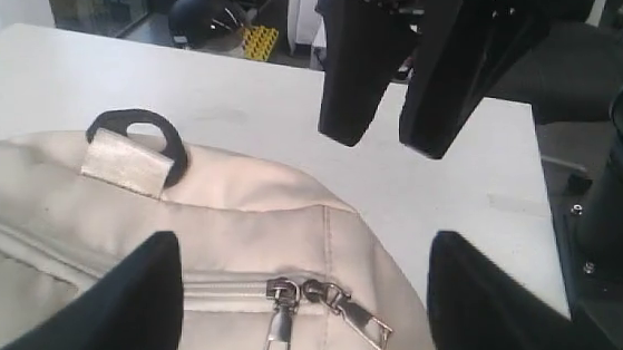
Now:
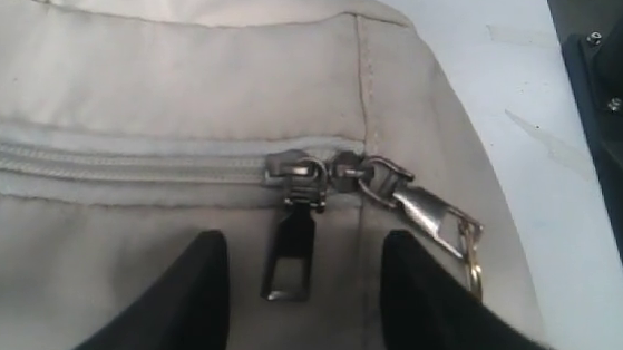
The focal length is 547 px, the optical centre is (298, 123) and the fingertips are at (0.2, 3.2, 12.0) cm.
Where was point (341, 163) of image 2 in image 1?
[308, 285]
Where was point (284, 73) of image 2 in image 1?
[279, 234]
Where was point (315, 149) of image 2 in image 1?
[295, 278]
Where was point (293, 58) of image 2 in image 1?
[285, 226]
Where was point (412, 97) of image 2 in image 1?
[354, 252]
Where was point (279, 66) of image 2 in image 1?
[276, 230]
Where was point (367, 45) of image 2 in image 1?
[329, 222]
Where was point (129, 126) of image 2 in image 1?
[196, 266]
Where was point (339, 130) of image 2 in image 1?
[310, 268]
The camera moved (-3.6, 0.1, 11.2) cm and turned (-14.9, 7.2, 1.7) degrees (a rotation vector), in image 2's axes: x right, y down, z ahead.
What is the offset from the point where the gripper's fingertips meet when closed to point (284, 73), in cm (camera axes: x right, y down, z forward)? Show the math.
Same point in image 1: (279, 234)
Lens distortion: small
With the camera's turn undone = (279, 234) rotated by (14.9, -7.2, -1.7) degrees = (211, 92)
Disparity in x = 211 - 284 = -73 px
Pixels from centre = 211 - 298 = -87 px
Depth = (focal length * move right - pixels from centre * move ahead) / disparity = (547 * (-3.6) - (-87) * 11.2) / (-73) = (-1969.2 - (-974.4)) / (-73) = -994.8 / (-73) = 13.6 cm
Right of the camera = (x - centre x) * depth / focal length = (284 - 298) * 13.6 / 547 = -0.3 cm
Down from the camera = (y - centre y) * depth / focal length = (73 - 123) * 13.6 / 547 = -1.2 cm
From the fingertips = (right, down, depth) - fingertips = (-0.3, -1.2, 13.6) - (0.2, 3.2, 12.0) = (-0.5, -4.4, 1.6) cm
Between the fingers? no
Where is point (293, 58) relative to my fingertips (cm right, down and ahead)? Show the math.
Same point in image 1: (285, 226)
Lens distortion: small
With the camera's turn undone = (285, 226) rotated by (14.9, -7.2, -1.7) degrees = (217, 84)
Disparity in x = 217 - 293 = -76 px
Pixels from centre = 217 - 298 = -81 px
Depth = (focal length * move right - pixels from centre * move ahead) / disparity = (547 * (-3.6) - (-81) * 11.2) / (-76) = (-1969.2 - (-907.2)) / (-76) = -1062 / (-76) = 14.0 cm
Right of the camera = (x - centre x) * depth / focal length = (293 - 298) * 14.0 / 547 = -0.1 cm
Down from the camera = (y - centre y) * depth / focal length = (58 - 123) * 14.0 / 547 = -1.7 cm
From the fingertips = (right, down, depth) - fingertips = (-0.1, -1.7, 14.0) - (0.2, 3.2, 12.0) = (-0.3, -4.9, 2.0) cm
Between the fingers? no
